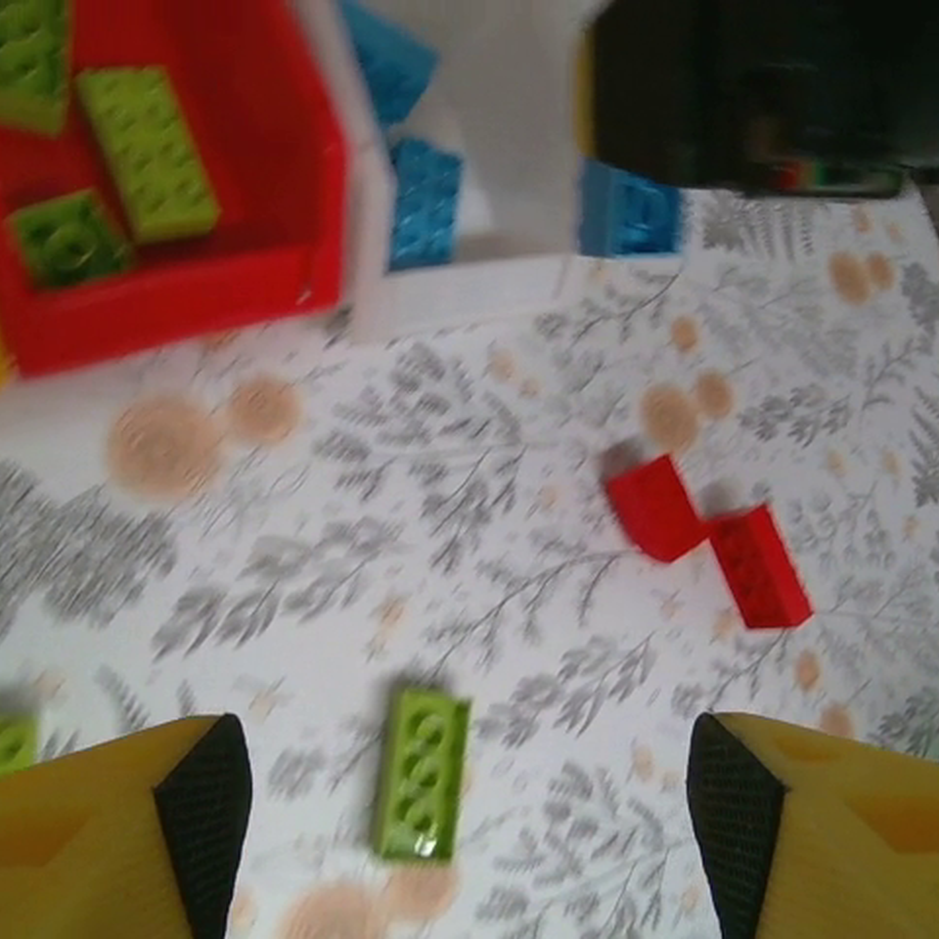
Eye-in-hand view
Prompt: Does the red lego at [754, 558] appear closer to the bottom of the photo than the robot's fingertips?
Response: no

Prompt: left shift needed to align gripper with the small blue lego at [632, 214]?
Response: no

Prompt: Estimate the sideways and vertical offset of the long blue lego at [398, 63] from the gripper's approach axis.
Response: 3.0cm left / 8.8cm up

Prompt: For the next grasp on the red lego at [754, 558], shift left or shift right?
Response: right

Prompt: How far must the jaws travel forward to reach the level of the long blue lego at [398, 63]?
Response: approximately 31.3cm

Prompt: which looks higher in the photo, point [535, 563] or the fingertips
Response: point [535, 563]

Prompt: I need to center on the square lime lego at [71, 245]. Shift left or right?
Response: left

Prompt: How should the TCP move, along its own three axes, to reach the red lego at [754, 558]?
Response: 14.9cm right / 14.0cm down / 26.4cm forward

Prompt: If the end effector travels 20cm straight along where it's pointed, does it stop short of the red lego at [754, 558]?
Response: yes

